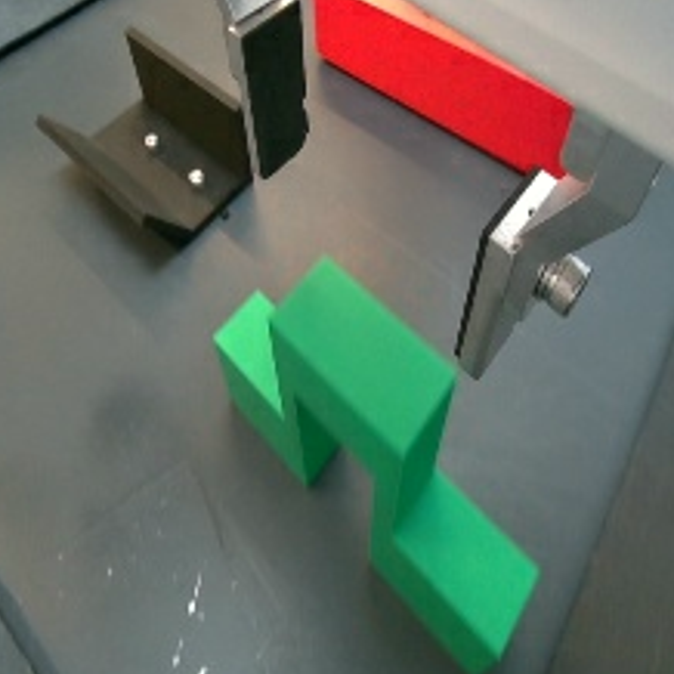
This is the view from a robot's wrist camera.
How far into the scene is the spot at <159, 29>, counting from the camera (cm)? Leave out the unit.
Answer: 45.0
How far into the scene is the spot at <183, 344>, counting from the camera (cm)? Leave out the unit.
Answer: 28.9
How far into the scene is the spot at <369, 319>, counting from the camera (cm)? Leave out the unit.
Answer: 16.9
